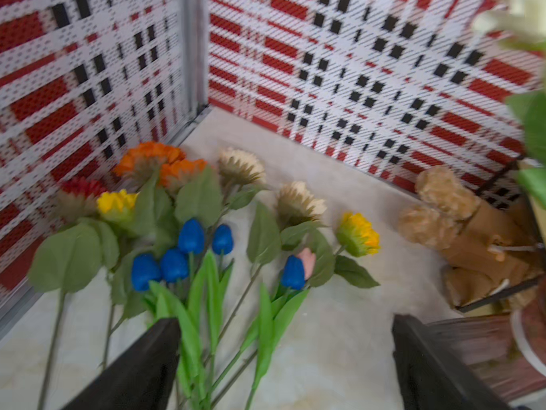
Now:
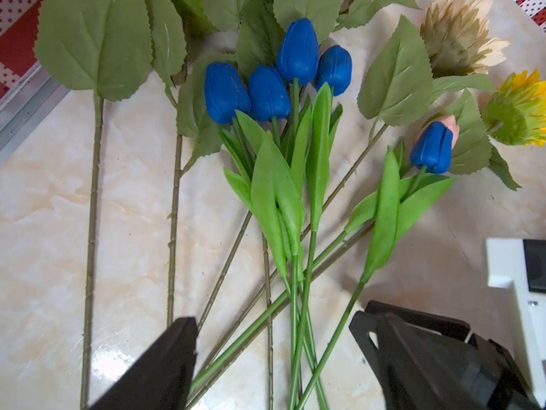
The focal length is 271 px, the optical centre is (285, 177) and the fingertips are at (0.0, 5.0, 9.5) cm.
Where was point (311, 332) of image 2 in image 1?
out of view
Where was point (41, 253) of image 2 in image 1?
out of view
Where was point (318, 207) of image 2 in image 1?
[215, 335]
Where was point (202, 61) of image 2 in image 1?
[131, 255]
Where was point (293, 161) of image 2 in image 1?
[189, 305]
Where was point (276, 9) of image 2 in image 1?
[177, 215]
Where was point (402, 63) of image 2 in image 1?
[263, 226]
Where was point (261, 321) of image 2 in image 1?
out of view
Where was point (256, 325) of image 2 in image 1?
out of view
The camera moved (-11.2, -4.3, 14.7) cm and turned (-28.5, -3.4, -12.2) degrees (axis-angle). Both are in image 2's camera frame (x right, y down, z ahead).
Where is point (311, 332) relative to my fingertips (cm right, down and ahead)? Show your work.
Same point in image 1: out of view, so can't triangulate
Depth by eye ≈ 23.0 cm
Right of the camera ≈ 2.2 cm
Down from the camera ≈ 12.3 cm
From the fingertips = (right, down, depth) − fingertips = (2.2, 12.3, 23.0) − (0.0, 5.0, 9.5) = (2.2, 7.3, 13.5) cm
Between the fingers? no
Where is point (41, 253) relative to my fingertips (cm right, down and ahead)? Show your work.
Same point in image 1: out of view, so can't triangulate
Depth by eye ≈ 19.7 cm
Right of the camera ≈ -17.8 cm
Down from the camera ≈ 5.2 cm
From the fingertips = (right, down, depth) − fingertips = (-17.8, 5.2, 19.7) − (0.0, 5.0, 9.5) = (-17.8, 0.2, 10.2) cm
Between the fingers? no
